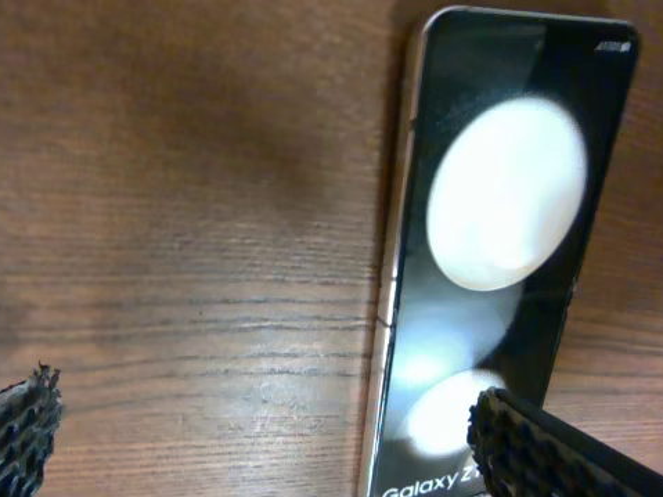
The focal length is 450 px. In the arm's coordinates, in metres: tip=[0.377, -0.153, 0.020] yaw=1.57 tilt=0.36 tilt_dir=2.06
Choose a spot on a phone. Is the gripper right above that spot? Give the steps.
Phone: pixel (519, 75)
Going straight down, the gripper lands at: (232, 341)
Offset right in the picture ≈ 0.075 m
Offset up in the picture ≈ 0.071 m
Picture right, in the arm's axes = (cos(yaw), sin(yaw)) = (cos(1.57), sin(1.57)) = (0.001, 1.000)
Picture up, in the arm's axes = (-sin(yaw), cos(yaw)) = (-1.000, 0.001)
Move = offset right × picture right + offset up × picture up = 0.075 × (0.001, 1.000) + 0.071 × (-1.000, 0.001) = (-0.071, 0.075) m
New position = tip + move = (0.377, -0.153) + (-0.071, 0.075) = (0.306, -0.078) m
Length of the move = √((-0.071)² + 0.075²) = 0.103 m
Lined up (within 0.02 m)? 0.103 ≥ 0.02, so no
